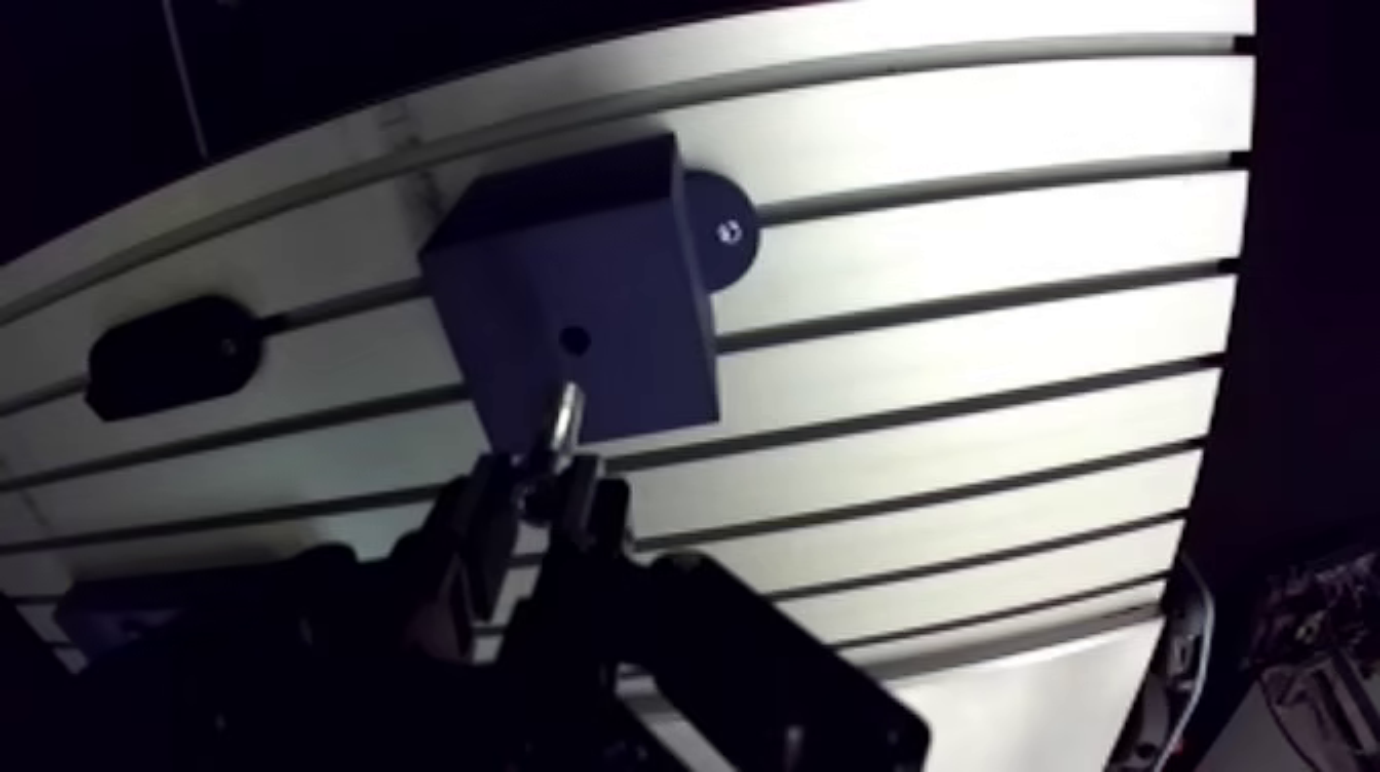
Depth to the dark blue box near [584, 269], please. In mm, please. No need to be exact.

216 mm

